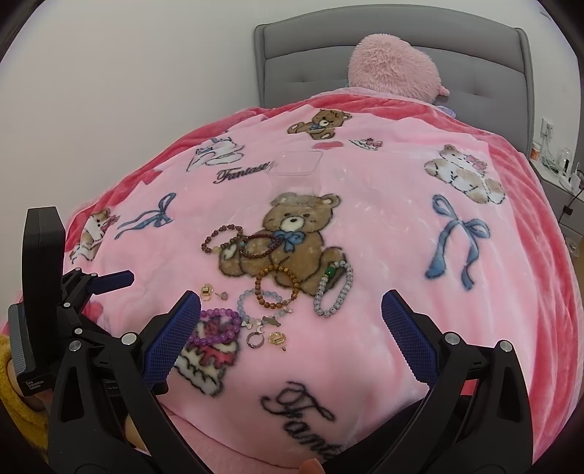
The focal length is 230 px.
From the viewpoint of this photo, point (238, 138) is 73.4 centimetres away.
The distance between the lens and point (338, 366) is 19.6 centimetres.
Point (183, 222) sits 44.2 centimetres from the camera.
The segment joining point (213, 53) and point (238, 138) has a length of 71.2 centimetres.
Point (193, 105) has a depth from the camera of 94.9 centimetres.
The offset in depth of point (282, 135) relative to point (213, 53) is -17.9 centimetres.
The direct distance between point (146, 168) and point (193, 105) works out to 47.0 centimetres.
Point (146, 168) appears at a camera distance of 71.8 centimetres.
